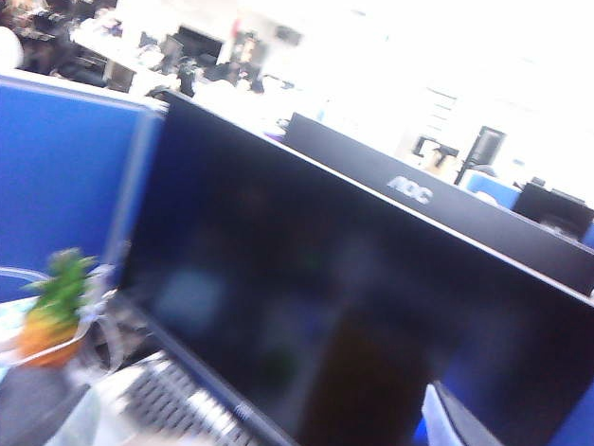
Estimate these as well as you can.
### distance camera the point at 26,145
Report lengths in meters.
0.75 meters.

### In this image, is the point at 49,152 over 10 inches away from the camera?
Yes.

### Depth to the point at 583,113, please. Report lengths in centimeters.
416 centimeters.

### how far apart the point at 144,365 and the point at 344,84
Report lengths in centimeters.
475 centimeters.

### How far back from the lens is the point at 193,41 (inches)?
161 inches.

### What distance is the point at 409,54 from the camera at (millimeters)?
4885 millimeters.

